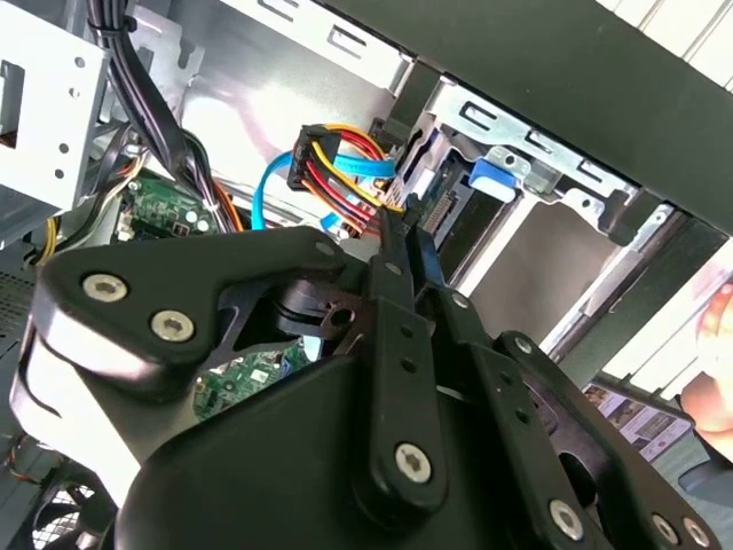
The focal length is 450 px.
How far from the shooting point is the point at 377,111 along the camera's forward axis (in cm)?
30.4

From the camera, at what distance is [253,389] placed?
0.406 meters

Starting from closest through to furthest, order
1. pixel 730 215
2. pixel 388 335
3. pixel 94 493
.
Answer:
pixel 388 335
pixel 730 215
pixel 94 493

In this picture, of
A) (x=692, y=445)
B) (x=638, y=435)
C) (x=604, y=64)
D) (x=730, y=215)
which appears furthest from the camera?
(x=692, y=445)

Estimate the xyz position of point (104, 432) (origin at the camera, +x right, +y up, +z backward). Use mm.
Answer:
(-38, -23, -65)

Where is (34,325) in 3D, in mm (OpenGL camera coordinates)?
(-51, -8, -70)

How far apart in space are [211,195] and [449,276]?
0.144 meters

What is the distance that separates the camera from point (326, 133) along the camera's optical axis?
17.0 cm

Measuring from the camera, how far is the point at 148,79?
7.09 inches

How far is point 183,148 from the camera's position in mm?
207

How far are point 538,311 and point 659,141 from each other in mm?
112

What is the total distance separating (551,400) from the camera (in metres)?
0.106

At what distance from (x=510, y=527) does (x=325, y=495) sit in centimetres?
2.9

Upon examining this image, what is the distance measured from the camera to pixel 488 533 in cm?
6.8

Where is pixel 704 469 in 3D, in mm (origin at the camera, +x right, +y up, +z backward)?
(486, -282, -641)

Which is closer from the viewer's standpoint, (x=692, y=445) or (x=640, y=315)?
(x=640, y=315)

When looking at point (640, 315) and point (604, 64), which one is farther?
point (640, 315)

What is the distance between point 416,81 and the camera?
0.140m

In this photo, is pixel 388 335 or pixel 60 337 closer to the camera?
pixel 60 337

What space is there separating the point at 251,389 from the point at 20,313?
0.185 metres

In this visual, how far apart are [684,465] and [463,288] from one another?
0.696 m

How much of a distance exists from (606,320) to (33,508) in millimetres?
389

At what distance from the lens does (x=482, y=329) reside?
11.6cm
